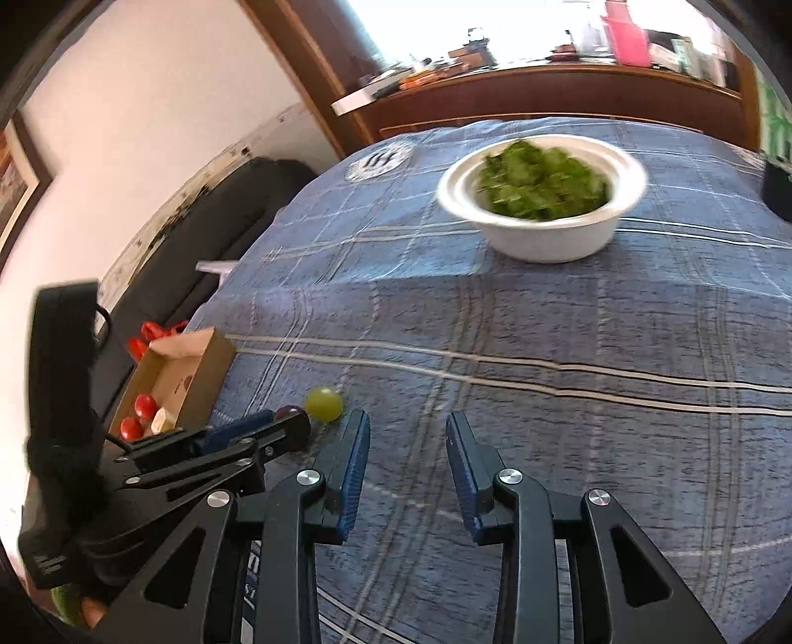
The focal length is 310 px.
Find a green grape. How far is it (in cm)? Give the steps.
Position in the image: (324, 404)
Opposite edges: (316, 421), (332, 389)
Span in pixels = √((332 - 316)² + (421 - 389)²) = 36 px
Real span ≈ 2.2 cm
Depth = focal length · real span / span in pixels = 310 · 2.2 / 36 = 18.9 cm
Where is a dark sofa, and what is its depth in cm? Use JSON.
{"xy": [197, 232], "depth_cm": 94.3}
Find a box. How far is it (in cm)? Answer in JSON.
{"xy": [208, 376], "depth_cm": 25.0}
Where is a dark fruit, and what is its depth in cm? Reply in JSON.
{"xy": [290, 411], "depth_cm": 17.4}
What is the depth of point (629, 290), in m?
0.138
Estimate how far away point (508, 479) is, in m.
0.078
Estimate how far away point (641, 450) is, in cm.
10.2
